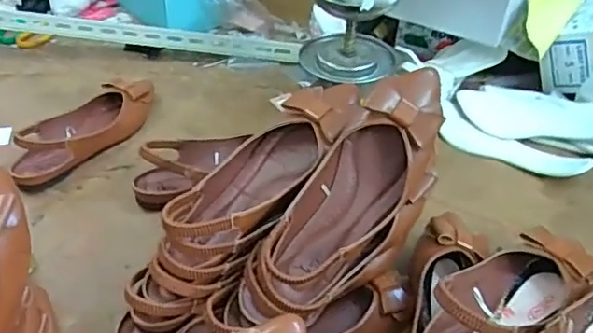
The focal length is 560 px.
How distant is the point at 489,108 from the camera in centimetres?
95.4

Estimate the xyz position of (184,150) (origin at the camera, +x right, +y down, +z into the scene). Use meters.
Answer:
(-0.152, -0.022, 0.757)

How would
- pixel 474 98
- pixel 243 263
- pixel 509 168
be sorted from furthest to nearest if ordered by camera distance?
1. pixel 474 98
2. pixel 509 168
3. pixel 243 263

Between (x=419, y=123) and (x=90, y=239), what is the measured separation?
0.42 metres

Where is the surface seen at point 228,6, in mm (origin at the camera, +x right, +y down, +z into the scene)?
(-128, -298, 1045)

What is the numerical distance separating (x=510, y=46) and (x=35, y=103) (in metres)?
0.78

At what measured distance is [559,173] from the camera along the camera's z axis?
797 millimetres

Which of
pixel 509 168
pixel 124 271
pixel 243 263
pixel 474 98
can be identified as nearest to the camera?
pixel 243 263

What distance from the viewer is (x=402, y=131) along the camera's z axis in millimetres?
535

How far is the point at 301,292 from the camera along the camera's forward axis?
1.805 feet

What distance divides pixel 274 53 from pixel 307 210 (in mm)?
501

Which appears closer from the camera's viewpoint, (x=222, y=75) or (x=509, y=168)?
(x=509, y=168)

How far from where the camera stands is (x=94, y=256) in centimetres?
66.5

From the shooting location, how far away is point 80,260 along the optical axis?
0.66 meters

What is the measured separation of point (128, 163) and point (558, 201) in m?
0.59

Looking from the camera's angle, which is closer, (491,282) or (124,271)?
(491,282)

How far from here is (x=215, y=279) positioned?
0.54 metres

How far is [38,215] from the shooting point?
70.6cm

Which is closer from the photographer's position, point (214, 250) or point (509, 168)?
point (214, 250)

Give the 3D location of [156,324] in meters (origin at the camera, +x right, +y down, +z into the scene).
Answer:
(-0.138, 0.156, 0.550)

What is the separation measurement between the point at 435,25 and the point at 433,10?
3.3cm

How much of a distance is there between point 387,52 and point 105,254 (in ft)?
1.56

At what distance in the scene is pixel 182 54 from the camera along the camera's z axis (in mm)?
1010
